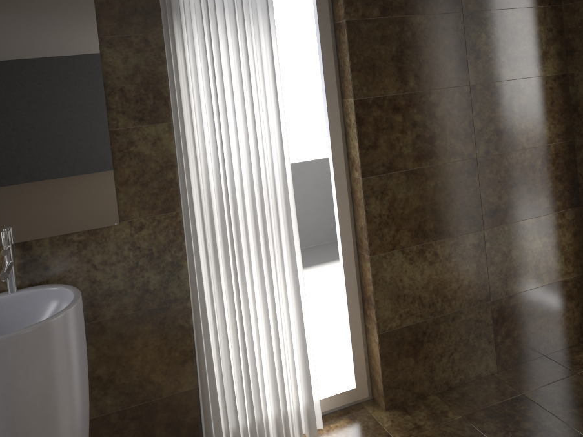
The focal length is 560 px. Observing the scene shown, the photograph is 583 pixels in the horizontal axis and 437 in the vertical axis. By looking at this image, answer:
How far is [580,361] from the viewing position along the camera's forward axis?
3012mm

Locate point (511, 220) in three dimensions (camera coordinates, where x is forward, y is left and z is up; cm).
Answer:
(288, -110, -1)

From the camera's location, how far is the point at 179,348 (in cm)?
239

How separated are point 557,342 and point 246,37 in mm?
2260

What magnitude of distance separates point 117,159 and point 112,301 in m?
0.54

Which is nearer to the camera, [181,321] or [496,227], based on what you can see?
[181,321]

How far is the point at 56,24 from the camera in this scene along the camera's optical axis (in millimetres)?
1959

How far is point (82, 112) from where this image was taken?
6.75ft

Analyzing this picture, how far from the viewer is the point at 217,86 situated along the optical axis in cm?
221

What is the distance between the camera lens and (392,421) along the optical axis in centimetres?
272

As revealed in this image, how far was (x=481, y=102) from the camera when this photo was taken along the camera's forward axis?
8.83ft

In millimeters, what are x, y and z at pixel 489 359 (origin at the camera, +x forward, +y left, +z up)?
(2967, -970, -670)

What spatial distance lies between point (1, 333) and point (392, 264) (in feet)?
5.23

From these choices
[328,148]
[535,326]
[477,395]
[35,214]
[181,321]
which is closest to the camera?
[35,214]

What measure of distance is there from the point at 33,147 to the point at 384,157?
4.80ft

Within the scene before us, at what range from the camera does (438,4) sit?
251 cm

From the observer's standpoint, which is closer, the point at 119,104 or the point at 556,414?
the point at 119,104

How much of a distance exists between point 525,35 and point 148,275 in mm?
2125

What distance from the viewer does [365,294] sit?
2.75 metres

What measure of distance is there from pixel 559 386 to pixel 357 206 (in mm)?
1255

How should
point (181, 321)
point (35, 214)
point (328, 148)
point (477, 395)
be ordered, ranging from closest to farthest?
1. point (35, 214)
2. point (181, 321)
3. point (328, 148)
4. point (477, 395)

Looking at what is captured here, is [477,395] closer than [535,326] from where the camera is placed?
Yes

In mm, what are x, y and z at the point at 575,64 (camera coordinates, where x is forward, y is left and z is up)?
(2793, -1473, 784)
